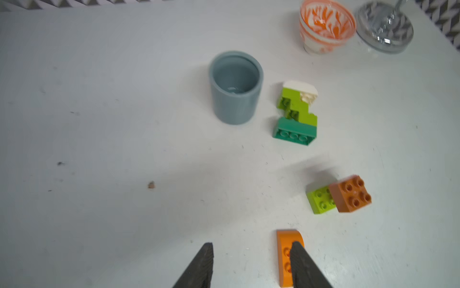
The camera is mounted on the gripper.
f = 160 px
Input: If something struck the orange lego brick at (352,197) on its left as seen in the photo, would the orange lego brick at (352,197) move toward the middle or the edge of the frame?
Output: the edge
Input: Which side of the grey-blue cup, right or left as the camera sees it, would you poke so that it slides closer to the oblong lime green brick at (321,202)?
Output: left
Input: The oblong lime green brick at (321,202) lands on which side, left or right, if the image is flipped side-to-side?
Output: left
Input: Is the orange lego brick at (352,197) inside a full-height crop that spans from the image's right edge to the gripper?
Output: yes
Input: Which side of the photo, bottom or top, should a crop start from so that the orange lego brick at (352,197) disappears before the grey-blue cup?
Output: bottom
